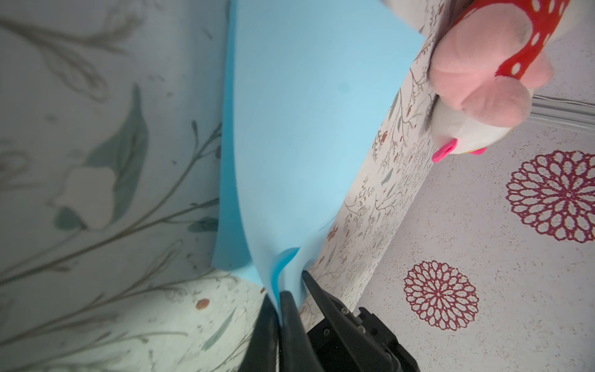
For the plush toy at column 490, row 65 to line up with the gripper, a person would need to move it in this view to the left.
The vertical direction in the image that takes the gripper away from the plush toy at column 490, row 65 is down.
